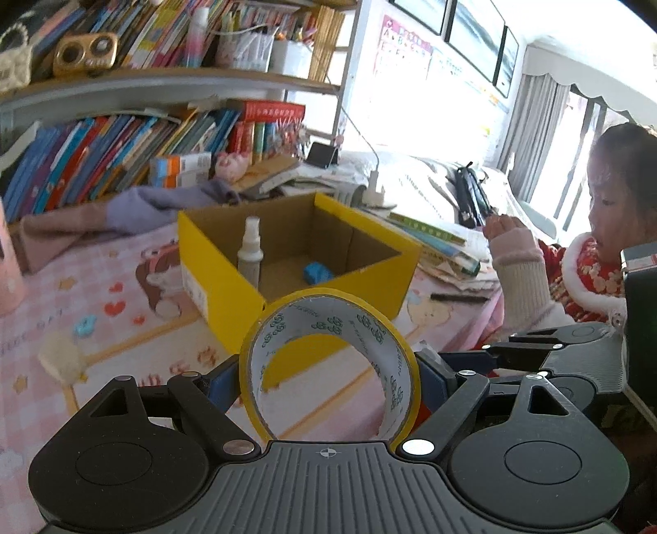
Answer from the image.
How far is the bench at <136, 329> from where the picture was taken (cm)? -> 32.6 cm
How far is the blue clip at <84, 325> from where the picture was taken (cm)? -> 30.4 cm
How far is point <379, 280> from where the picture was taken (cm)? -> 34.3 cm
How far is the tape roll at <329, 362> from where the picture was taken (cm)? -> 35.1 cm
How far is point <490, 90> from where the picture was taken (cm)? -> 202.0 cm
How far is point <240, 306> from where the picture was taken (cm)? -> 26.9 cm
